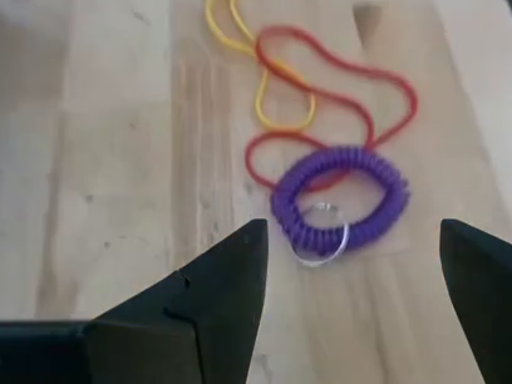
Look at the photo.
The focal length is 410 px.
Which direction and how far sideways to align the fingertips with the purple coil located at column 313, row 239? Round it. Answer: 0.01 m to the left
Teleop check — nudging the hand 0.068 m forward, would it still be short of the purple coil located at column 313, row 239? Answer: no
